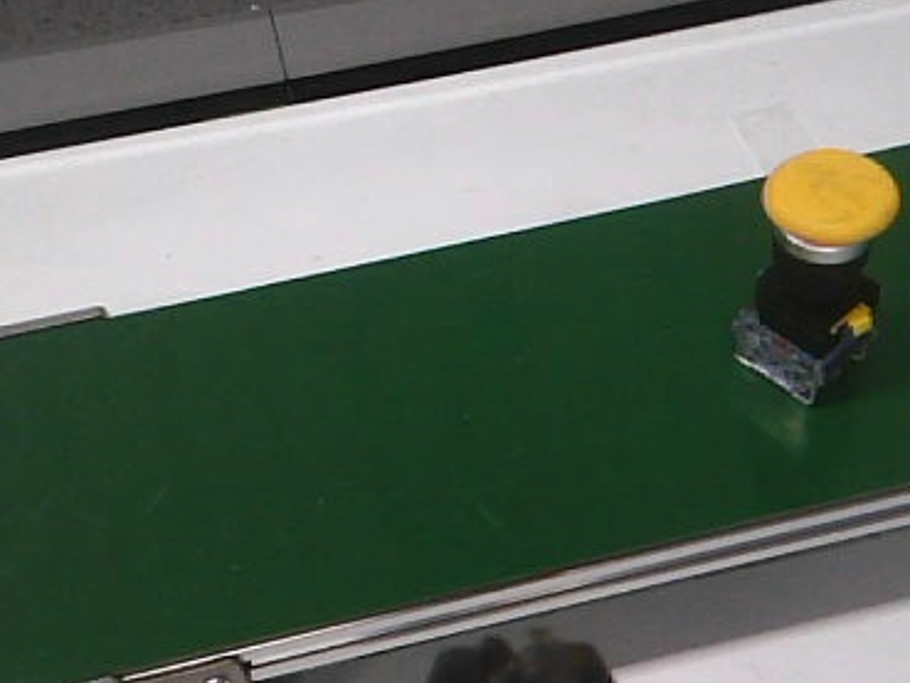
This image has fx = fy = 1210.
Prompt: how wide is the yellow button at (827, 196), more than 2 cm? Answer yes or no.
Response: yes

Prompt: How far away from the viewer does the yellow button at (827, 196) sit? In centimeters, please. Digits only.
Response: 35.0

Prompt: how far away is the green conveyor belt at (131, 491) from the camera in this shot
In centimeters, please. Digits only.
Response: 39.1

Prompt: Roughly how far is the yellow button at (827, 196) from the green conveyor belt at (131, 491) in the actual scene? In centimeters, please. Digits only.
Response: 23.4

